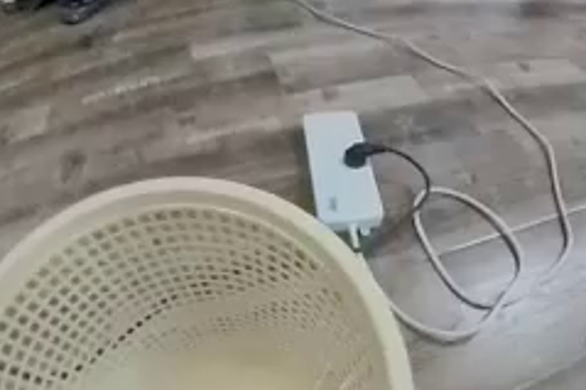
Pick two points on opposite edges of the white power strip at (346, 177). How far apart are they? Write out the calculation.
True size ≈ 9.6 cm
Opposite edges: (310, 187), (372, 171)
Size in pixels = √((372 - 310)² + (187 - 171)²) = 64 px
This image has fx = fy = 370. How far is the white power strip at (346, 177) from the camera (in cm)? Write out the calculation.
Distance from the camera = focal length × true size / size in pixels = 370 × 9.6 / 64 = 55.5 cm
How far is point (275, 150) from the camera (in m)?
0.606
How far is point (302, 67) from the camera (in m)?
0.733
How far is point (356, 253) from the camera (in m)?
0.498
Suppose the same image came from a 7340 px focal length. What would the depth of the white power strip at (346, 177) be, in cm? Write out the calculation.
Distance from the camera = focal length × true size / size in pixels = 7340 × 9.6 / 64 = 1101.0 cm
